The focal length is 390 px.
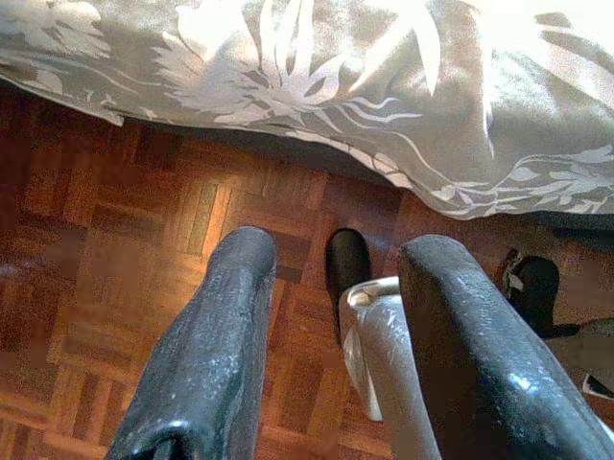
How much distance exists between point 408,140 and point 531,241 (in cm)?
52.5

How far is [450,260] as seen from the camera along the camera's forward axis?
0.081m

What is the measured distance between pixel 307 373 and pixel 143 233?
39.5cm

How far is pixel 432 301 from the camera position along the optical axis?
79 mm

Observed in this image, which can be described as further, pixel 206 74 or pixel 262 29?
pixel 206 74

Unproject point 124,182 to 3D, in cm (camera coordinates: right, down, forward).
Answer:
(-33.7, -8.9, 69.8)

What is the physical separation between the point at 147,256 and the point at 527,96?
65.5 cm

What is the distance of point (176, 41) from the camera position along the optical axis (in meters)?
0.228

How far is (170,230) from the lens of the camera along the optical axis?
697 mm

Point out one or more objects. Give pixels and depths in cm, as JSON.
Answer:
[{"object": "parquet floor", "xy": [115, 249], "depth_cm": 70.6}]

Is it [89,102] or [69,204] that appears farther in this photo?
[69,204]

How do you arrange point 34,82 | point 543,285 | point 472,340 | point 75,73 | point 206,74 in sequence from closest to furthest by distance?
point 472,340 → point 206,74 → point 75,73 → point 34,82 → point 543,285

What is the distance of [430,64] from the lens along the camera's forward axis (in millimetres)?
213

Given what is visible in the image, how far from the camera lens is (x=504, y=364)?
0.188ft

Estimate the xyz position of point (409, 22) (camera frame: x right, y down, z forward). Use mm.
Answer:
(53, -111, 203)

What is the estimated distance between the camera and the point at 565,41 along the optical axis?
19.9 centimetres

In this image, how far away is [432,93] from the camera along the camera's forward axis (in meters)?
0.223

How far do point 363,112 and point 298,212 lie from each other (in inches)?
17.24
